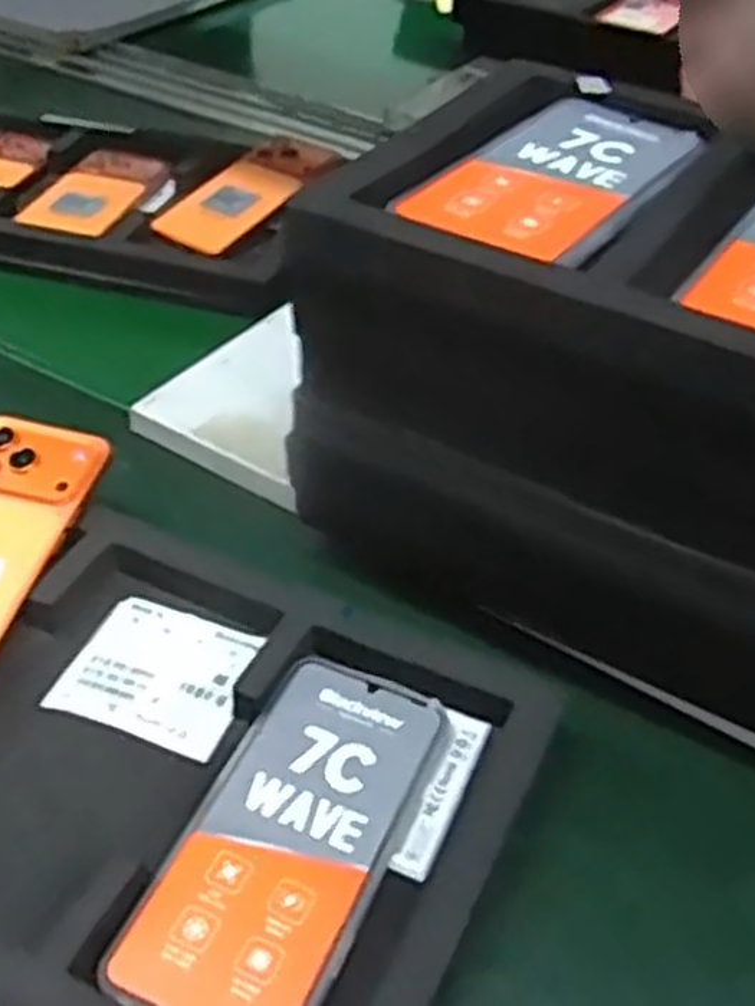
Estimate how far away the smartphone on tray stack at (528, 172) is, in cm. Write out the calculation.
Edges: (389, 210), (702, 140)
Physical size ≈ 14.4 cm
Apparent size = √((702 − 389)² + (210 − 140)²) = 321 px
Focal length ≈ 1040 px
Distance = focal length × physical size ÷ apparent size = 1040 × 14.4 ÷ 321 = 46.7 cm
